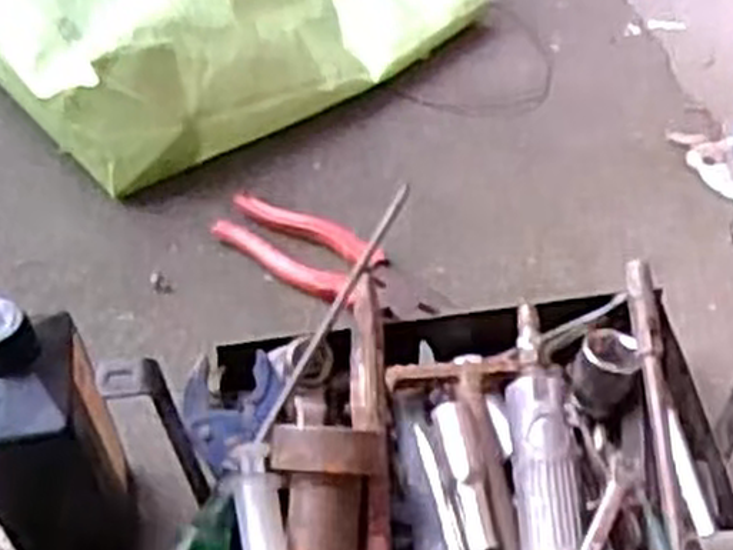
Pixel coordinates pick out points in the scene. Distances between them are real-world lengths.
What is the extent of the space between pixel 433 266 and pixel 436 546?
0.227 metres

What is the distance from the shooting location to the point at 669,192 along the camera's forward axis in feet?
2.426

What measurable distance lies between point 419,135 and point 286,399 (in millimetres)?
275

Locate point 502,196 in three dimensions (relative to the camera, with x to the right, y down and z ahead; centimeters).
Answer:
(9.3, -5.4, 74.4)

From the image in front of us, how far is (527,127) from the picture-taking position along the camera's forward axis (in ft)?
2.544

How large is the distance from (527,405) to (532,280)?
0.173 m

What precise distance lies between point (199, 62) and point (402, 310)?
0.209 meters

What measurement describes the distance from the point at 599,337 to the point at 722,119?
10.14 inches

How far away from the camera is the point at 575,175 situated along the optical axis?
749mm

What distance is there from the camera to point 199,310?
27.56 inches

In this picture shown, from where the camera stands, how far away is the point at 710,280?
0.700 metres

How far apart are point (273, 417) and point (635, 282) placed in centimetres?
21.1

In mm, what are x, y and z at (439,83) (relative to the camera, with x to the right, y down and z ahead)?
(55, -143, 811)

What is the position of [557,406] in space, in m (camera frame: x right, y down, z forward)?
(0.097, 0.066, 0.551)

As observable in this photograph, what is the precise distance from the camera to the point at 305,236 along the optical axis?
0.725 meters

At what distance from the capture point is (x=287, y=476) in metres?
0.534

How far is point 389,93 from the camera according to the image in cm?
80.5

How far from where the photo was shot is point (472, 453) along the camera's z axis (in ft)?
1.824
